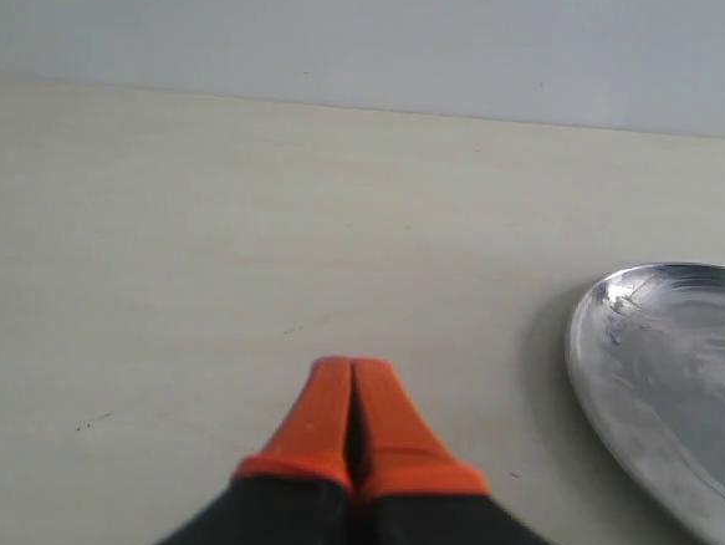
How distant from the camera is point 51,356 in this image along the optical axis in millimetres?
342

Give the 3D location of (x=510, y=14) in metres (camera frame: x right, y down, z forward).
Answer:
(0.145, -0.254, 0.598)

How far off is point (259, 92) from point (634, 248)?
0.40 meters

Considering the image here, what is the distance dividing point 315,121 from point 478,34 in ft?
0.61

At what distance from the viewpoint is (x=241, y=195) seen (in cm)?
49.4

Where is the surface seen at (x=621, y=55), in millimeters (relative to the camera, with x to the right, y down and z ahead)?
(265, -223, 629)

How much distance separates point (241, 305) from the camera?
0.39m

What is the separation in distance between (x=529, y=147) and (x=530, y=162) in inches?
1.30

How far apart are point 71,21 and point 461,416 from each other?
0.53 meters

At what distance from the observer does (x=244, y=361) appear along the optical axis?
0.35 metres

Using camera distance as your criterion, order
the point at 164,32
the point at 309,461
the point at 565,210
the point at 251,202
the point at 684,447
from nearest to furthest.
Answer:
the point at 309,461 < the point at 684,447 < the point at 251,202 < the point at 565,210 < the point at 164,32

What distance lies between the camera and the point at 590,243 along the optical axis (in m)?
0.49

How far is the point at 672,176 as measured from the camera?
602 mm

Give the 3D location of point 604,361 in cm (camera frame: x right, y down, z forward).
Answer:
(14.4, 5.3, 37.3)

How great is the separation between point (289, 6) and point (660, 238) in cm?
39.6

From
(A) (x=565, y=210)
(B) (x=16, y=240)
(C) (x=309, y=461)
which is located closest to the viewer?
(C) (x=309, y=461)

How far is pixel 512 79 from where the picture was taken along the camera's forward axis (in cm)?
64.1

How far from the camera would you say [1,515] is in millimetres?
270

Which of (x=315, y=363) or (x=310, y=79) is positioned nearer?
(x=315, y=363)

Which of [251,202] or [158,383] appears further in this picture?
[251,202]

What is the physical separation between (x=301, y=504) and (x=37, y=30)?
0.66 meters

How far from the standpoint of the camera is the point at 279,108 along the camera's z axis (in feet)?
2.10

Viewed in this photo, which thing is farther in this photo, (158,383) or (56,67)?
(56,67)
